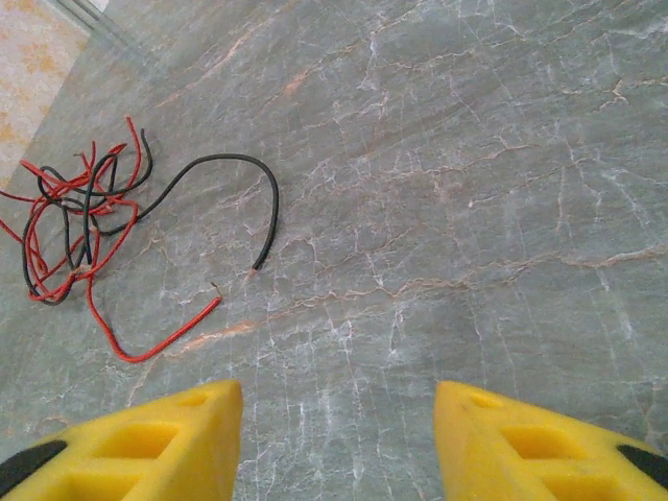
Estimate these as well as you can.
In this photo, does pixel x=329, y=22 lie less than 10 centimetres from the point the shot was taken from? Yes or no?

No.

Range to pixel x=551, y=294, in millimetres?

139 millimetres.

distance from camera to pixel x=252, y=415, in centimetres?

18.8 centimetres.

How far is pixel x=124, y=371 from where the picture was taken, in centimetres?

25.4 centimetres.

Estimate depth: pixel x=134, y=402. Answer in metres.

0.237 metres.

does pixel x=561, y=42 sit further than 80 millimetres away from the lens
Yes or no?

Yes.

